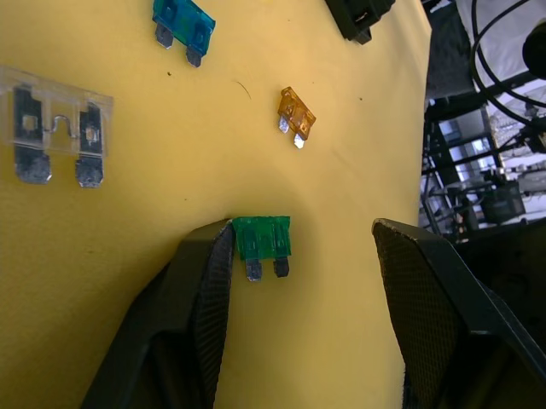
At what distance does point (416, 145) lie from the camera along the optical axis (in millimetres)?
285

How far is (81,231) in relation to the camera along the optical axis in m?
0.064

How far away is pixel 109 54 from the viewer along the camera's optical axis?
0.077m

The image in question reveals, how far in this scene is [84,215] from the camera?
0.065m

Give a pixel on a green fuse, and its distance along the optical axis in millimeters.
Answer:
[262, 243], 97 millimeters

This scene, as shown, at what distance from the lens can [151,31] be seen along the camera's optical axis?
0.088 m

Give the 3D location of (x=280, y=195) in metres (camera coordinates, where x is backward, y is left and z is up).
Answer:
(-0.112, -0.002, 0.001)

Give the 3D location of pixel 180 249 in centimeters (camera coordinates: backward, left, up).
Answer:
(-7.6, 2.1, -1.1)

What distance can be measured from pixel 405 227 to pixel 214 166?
2.08 inches

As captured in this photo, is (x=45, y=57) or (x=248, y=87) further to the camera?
(x=248, y=87)

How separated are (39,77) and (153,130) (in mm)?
25

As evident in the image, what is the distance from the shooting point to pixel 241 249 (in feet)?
0.308

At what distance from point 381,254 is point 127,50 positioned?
0.084m

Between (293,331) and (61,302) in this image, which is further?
(293,331)

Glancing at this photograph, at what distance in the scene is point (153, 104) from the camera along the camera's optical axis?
0.271 ft

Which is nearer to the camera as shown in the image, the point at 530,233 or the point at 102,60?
the point at 102,60

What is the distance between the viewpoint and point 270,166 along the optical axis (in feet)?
0.369
